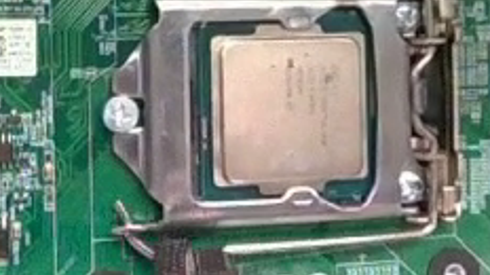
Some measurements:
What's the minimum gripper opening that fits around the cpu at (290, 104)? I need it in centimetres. ~3.2 cm
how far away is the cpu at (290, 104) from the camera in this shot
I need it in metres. ~0.168 m
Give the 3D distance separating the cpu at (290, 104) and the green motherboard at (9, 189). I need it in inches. ~2.3 in
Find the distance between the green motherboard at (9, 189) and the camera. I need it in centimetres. ~16.6 cm
